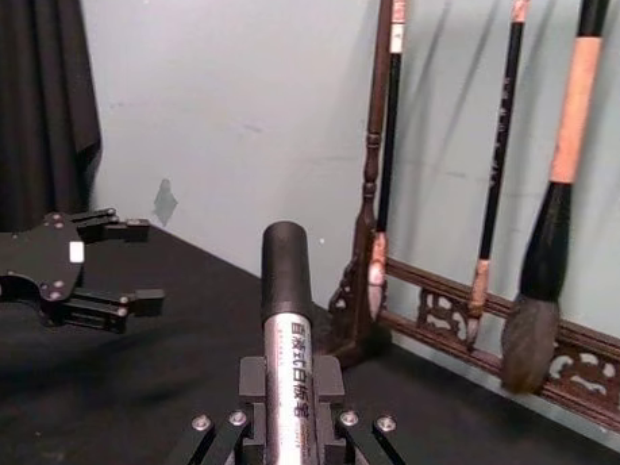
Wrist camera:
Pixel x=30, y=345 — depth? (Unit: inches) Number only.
18.8
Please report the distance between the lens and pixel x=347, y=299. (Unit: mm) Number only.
454
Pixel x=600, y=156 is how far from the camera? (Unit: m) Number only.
0.372
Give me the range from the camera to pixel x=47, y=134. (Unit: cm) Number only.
89.2
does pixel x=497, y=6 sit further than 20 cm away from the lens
yes
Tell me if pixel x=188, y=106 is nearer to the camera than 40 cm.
no
